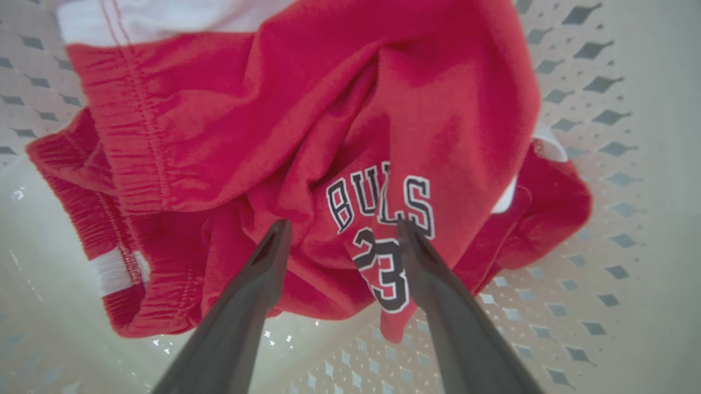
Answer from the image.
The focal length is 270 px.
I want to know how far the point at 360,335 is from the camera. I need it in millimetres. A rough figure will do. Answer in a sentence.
It's 161 mm away.
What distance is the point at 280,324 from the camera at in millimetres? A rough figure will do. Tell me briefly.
Roughly 165 mm.
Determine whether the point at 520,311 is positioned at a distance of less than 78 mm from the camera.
No
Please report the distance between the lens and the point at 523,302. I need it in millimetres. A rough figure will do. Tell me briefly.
About 120 mm.
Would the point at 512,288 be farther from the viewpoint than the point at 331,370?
No
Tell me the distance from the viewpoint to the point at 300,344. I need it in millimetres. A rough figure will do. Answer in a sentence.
The depth is 166 mm.
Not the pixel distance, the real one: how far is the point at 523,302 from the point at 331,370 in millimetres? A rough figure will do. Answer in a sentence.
My estimate is 112 mm.
